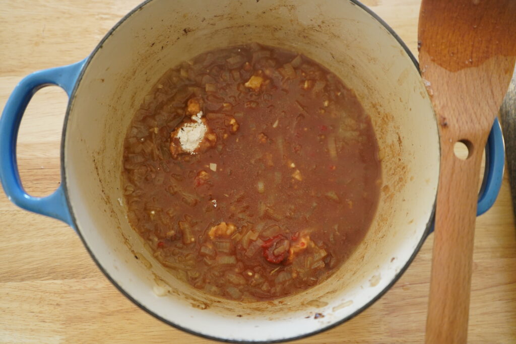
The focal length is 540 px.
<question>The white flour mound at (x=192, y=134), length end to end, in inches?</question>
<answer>Roughly 1.4 inches.</answer>
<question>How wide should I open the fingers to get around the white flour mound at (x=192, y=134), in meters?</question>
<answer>0.021 meters</answer>
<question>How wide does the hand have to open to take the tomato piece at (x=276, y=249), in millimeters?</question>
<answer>Roughly 21 millimeters.</answer>
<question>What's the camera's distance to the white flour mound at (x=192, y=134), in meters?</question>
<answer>About 0.444 meters from the camera.</answer>
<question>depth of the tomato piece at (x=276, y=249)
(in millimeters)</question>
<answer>That's 436 millimeters.</answer>
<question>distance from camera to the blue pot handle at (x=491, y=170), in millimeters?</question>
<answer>About 379 millimeters from the camera.</answer>
